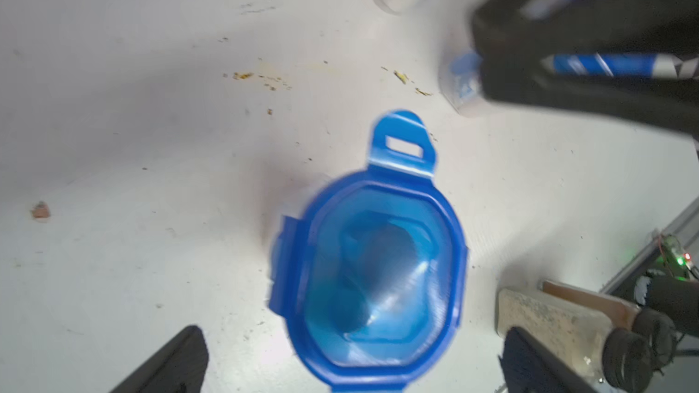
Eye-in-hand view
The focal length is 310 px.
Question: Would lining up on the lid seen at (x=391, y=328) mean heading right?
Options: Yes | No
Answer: Yes

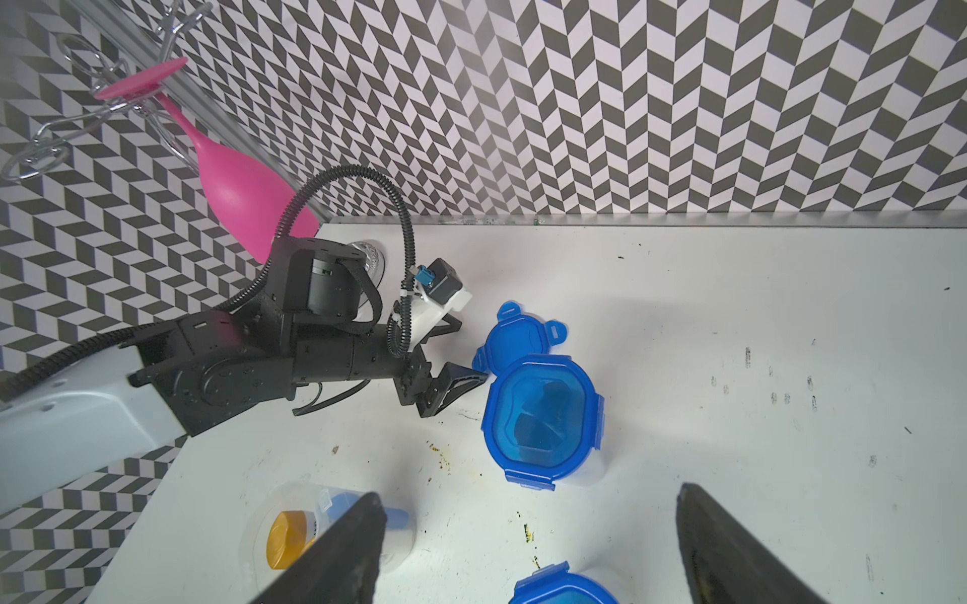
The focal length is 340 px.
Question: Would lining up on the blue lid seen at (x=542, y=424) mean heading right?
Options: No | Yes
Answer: Yes

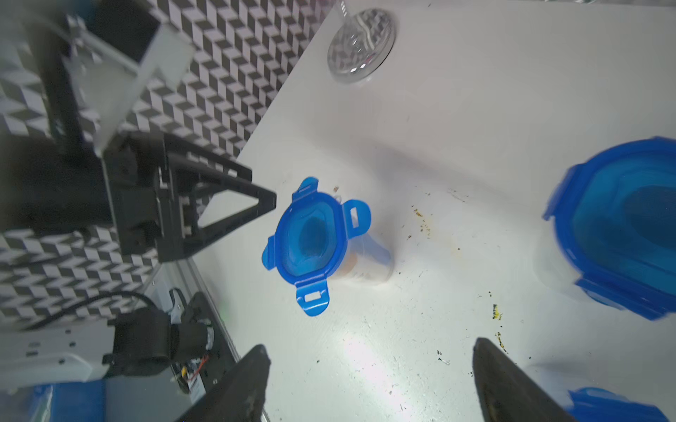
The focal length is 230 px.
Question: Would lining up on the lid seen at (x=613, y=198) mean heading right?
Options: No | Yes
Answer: Yes

